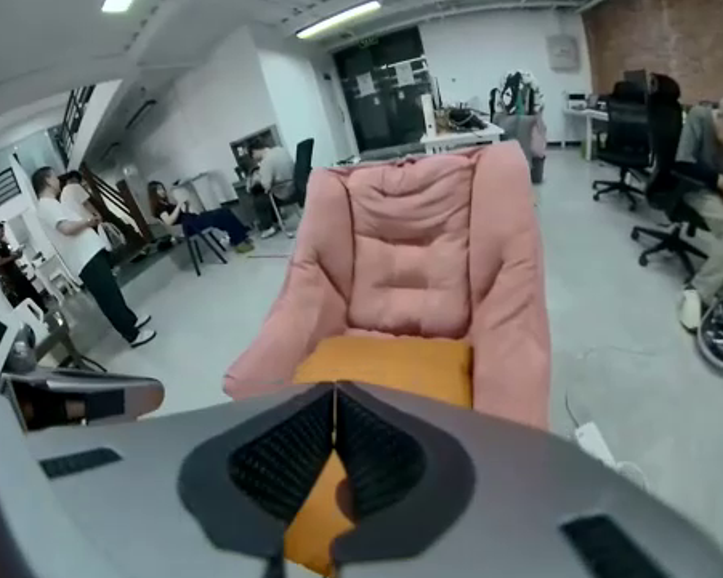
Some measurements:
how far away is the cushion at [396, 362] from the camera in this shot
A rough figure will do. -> 487 mm.
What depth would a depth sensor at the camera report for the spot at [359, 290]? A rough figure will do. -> 725 mm.
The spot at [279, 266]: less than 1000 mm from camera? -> No.
